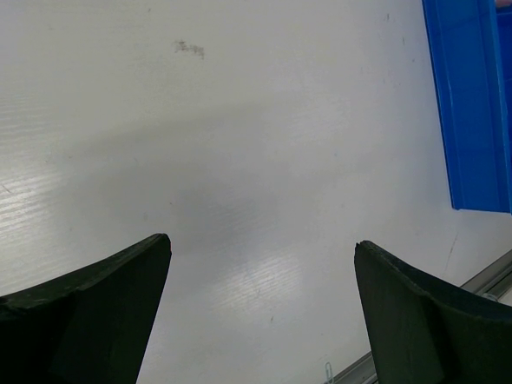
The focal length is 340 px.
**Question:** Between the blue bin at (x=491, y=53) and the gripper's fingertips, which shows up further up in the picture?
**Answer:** the blue bin at (x=491, y=53)

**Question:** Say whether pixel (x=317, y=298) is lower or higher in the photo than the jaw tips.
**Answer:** lower

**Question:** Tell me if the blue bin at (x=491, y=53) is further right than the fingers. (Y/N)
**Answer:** Y

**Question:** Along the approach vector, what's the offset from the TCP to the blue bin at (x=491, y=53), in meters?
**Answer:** 0.309 m

